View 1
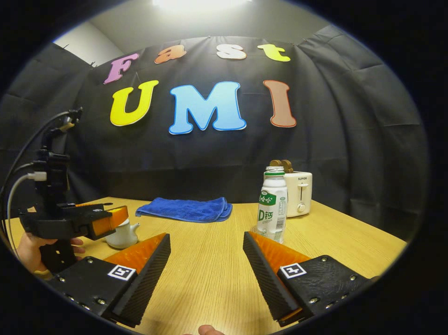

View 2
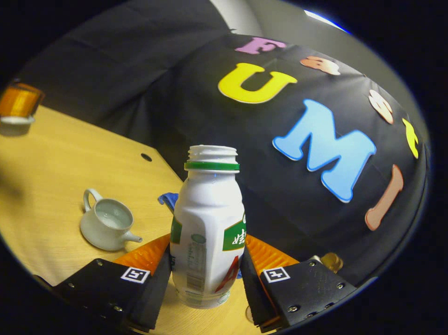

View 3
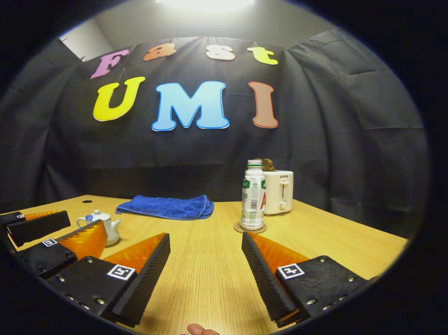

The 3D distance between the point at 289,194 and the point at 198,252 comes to thirty-six centimetres.
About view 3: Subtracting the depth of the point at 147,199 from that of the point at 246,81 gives ten centimetres.
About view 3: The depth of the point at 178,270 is eighteen centimetres.
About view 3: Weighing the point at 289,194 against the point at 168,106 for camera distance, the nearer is the point at 289,194.
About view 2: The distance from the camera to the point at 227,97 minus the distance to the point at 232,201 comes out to forty-seven centimetres.
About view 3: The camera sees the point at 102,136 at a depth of fifty-four centimetres.
